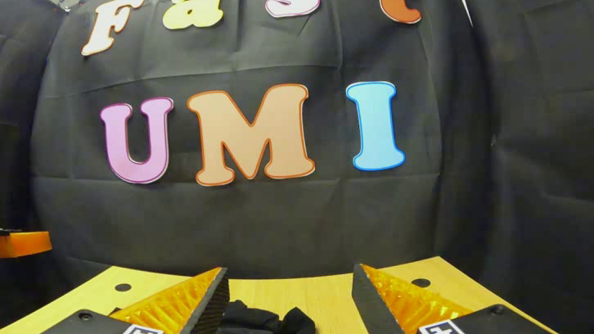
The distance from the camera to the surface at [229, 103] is 77 centimeters.
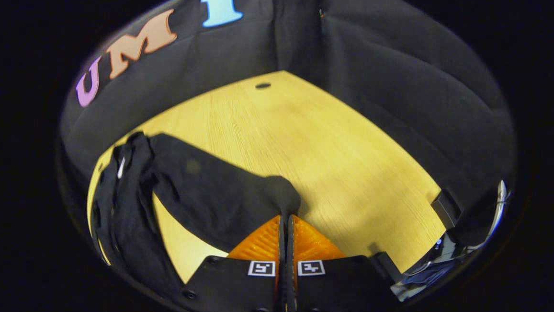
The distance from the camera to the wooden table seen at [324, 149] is 25 centimeters.
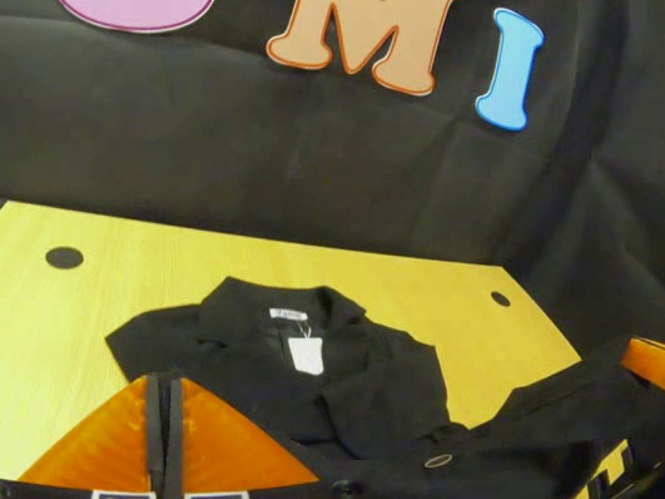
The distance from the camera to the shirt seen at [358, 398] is 35 centimeters.
